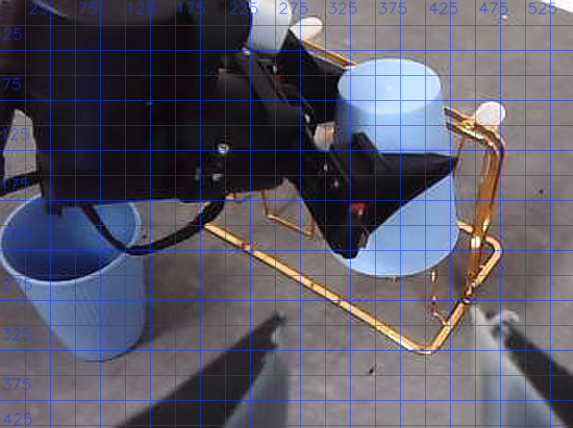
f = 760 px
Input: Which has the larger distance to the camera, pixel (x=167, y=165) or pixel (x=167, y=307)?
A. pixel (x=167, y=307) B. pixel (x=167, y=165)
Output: A
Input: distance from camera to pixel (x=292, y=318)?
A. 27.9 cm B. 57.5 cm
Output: B
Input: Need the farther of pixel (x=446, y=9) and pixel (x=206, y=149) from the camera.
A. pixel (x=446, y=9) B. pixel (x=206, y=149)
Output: A
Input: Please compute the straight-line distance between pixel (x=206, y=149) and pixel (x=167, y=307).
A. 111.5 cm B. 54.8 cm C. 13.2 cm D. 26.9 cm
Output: D
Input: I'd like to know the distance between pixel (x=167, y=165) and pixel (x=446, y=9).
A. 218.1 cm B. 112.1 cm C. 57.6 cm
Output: C
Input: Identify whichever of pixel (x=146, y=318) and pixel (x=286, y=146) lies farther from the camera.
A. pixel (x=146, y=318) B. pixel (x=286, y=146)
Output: A
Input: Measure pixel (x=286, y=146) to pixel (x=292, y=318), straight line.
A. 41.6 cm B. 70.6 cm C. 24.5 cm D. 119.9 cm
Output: C
